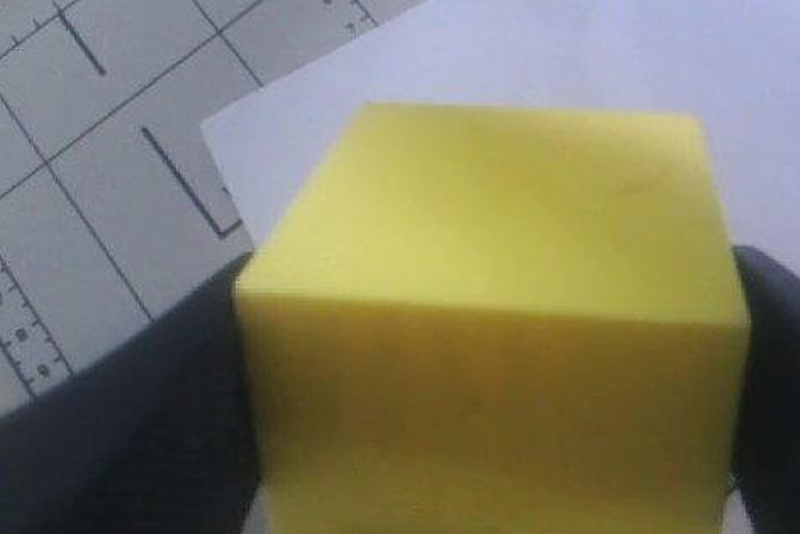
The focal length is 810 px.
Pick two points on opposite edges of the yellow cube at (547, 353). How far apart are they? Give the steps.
Actual span ≈ 6.1 cm
Edges: (244, 343), (744, 360)
Span in pixels = sqrt((744 - 244)^2 + (360 - 343)^2) = 500 px
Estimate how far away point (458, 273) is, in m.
0.103
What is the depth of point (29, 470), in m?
0.071
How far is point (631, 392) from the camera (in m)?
0.099
